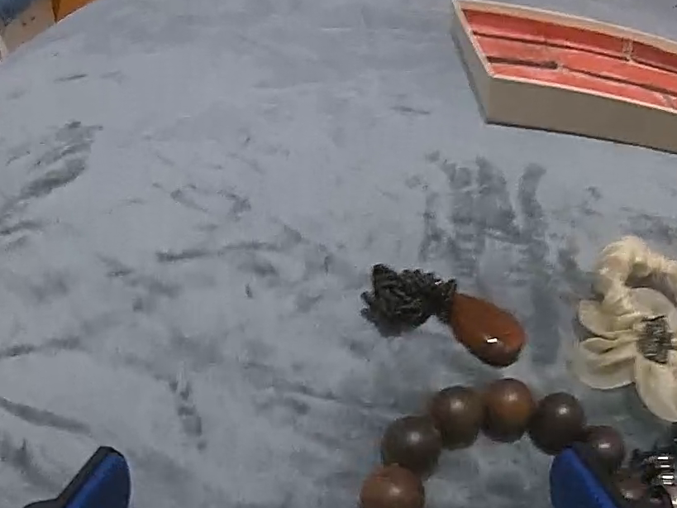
Prompt: Poking the brown pendant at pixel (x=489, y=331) so it drifts away from the cream scrunchie: right or left side, as the camera sees it?
Response: right

Prompt: To stop the brown pendant from being pushed sideways into the cream scrunchie, which side of the brown pendant should a stopper go on, right or left, as the camera sees it?
Response: right

